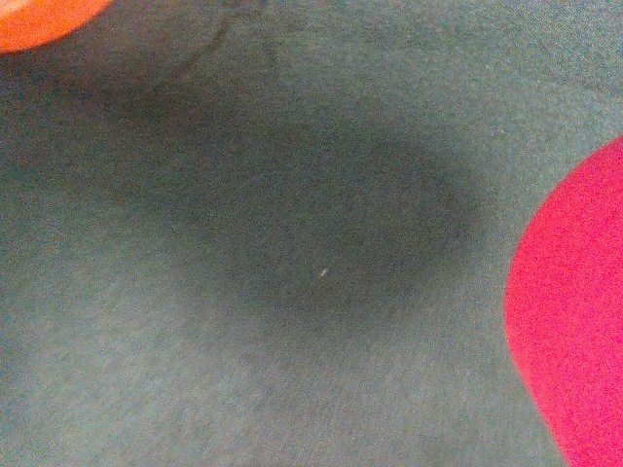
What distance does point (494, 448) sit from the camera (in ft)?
0.60

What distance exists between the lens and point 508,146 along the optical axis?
17.9 centimetres

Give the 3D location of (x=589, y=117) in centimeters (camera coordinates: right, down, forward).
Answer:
(8.3, -3.5, 17.8)

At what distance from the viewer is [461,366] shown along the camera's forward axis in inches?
7.13

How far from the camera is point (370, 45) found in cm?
17.9

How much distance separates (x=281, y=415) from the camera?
7.19 inches

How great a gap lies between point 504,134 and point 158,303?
117 millimetres

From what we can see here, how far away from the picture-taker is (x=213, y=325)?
0.18m

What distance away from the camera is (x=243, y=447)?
0.601ft

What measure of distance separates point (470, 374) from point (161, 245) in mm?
102

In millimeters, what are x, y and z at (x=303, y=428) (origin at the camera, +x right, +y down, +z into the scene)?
(-3, 60, 183)

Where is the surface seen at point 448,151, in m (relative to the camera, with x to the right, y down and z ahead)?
(0.041, -0.025, 0.179)

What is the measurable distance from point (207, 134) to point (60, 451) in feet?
0.35

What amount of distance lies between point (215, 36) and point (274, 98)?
2.6cm

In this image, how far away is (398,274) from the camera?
181 millimetres

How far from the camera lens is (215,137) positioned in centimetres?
18.1

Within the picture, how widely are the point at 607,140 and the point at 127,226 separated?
0.15m
